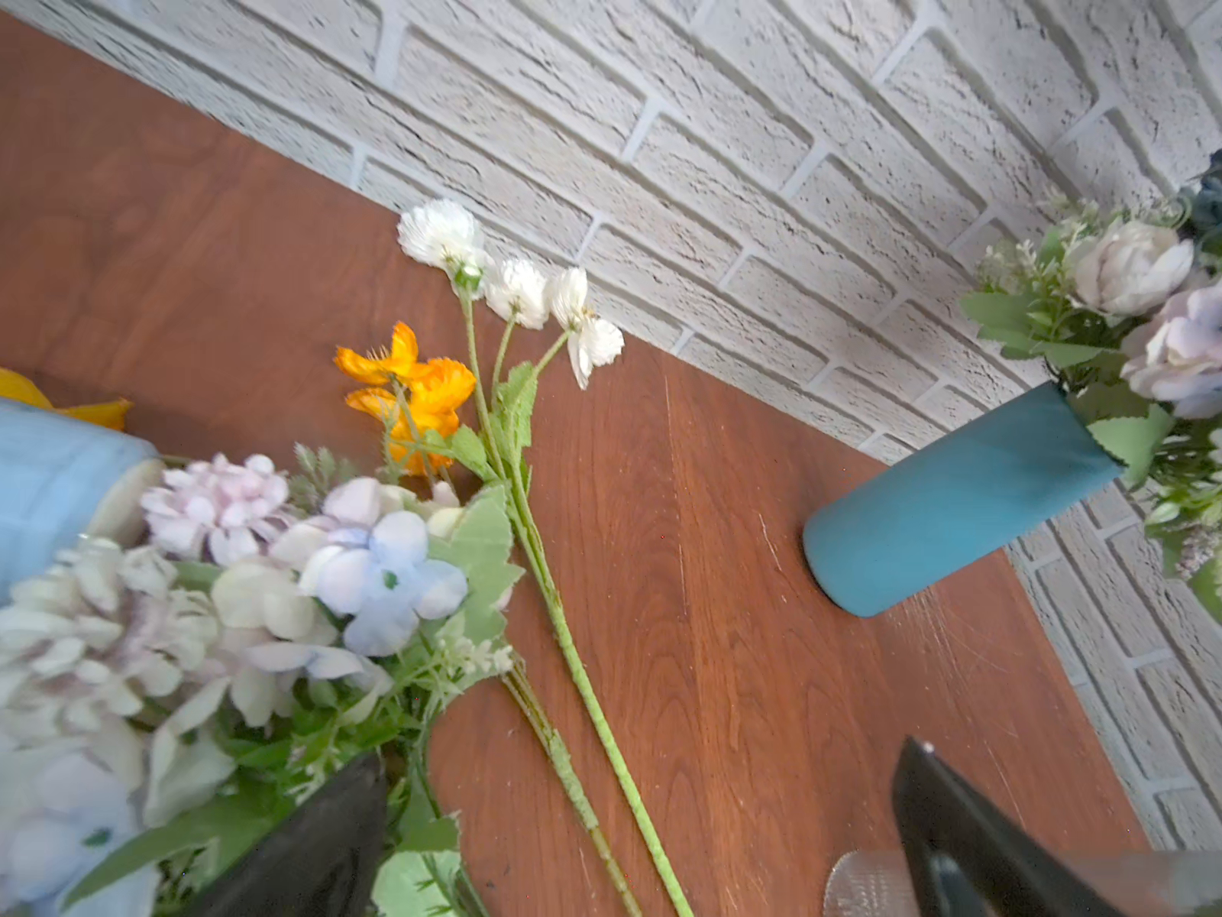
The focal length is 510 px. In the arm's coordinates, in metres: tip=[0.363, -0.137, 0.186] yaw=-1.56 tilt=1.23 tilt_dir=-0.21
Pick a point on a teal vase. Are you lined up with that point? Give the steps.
Teal vase: pixel (1003, 472)
Spot straight below the gripper: (439, 861)
Error right in the picture ≈ 0.298 m
Error up in the picture ≈ 0.204 m
Picture right, in the arm's axes = (cos(yaw), sin(yaw)) = (cos(-1.56), sin(-1.56)) = (0.011, -1.000)
Picture up, in the arm's axes = (-sin(yaw), cos(yaw)) = (1.000, 0.011)
Move = error right × picture right + error up × picture up = 0.298 × (0.011, -1.000) + 0.204 × (1.000, 0.011) = (0.207, -0.296) m
Goal = tip + move = (0.363, -0.137) + (0.207, -0.296) = (0.570, -0.433) m
Length of the move = √(0.207² + (-0.296)²) = 0.361 m
Lined up (within 0.02 m)? 0.361 ≥ 0.02, so no
